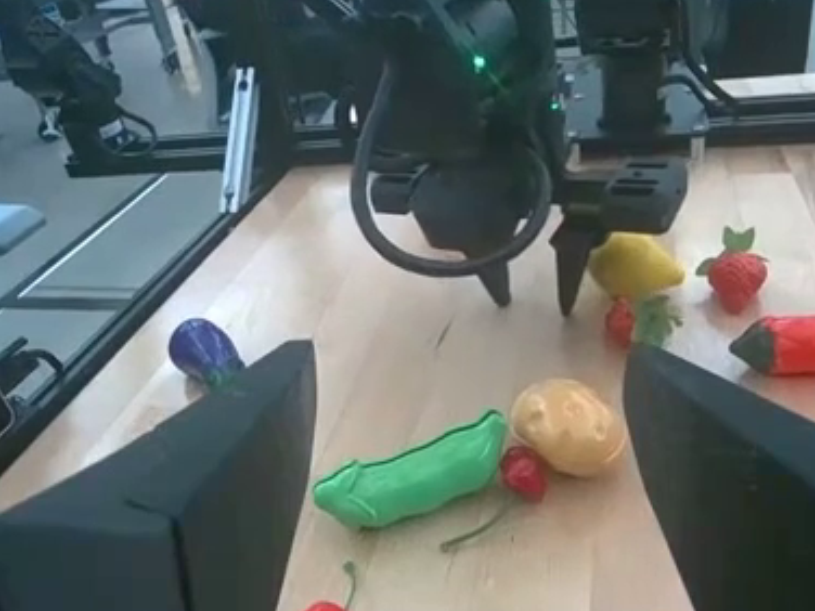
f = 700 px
Where is the yellow lemon at pixel (638, 265) left-right relative to the gripper fingers, and how far? I need it in centimetres. Answer in JSON. Use signs: + is right.
=> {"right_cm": 12.6}
Would the yellow lemon at pixel (638, 265) remain out ahead of the end effector after it moves 10 centimetres forward? Answer in JSON.
=> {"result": true}
